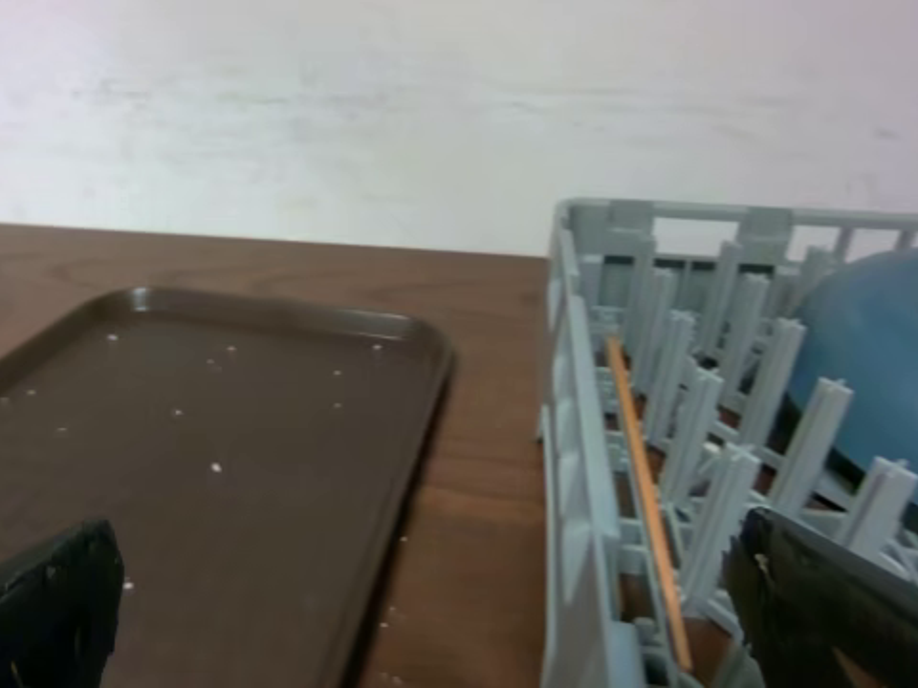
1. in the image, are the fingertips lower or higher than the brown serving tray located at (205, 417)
Lower.
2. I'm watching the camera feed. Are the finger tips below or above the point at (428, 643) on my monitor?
Above.
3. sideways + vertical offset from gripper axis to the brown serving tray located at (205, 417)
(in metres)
Left 0.133 metres / down 0.134 metres.
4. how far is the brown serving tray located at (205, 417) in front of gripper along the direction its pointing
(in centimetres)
26.2 centimetres.
